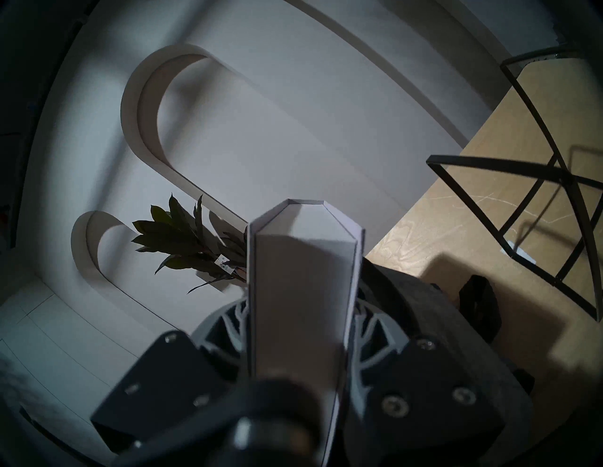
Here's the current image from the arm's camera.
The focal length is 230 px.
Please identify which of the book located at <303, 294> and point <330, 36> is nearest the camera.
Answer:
The book located at <303, 294>
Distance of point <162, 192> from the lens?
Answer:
1448mm
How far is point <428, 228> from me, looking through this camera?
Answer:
340mm
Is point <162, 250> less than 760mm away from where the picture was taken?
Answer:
No
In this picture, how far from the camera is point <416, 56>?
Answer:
1284mm
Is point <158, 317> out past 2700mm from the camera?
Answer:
No
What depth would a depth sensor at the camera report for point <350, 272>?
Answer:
86mm
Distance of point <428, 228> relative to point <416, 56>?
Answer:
1583mm
